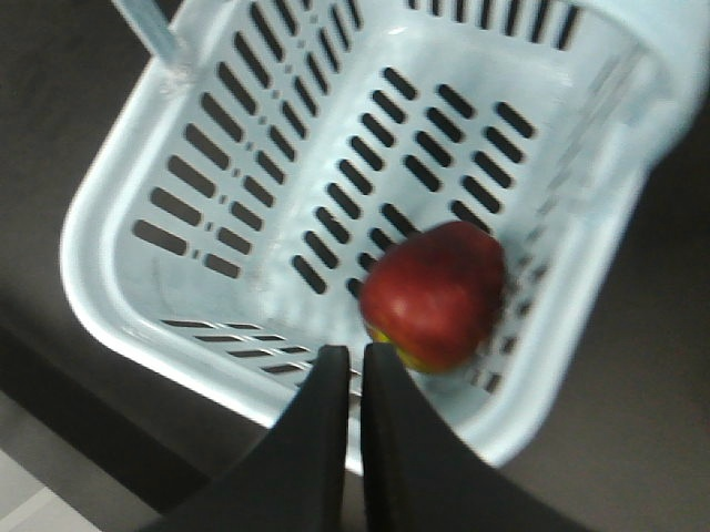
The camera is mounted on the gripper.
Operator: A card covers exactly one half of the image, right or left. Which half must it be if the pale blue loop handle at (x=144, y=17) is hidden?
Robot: Left.
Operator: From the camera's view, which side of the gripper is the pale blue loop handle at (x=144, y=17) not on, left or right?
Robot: Right.
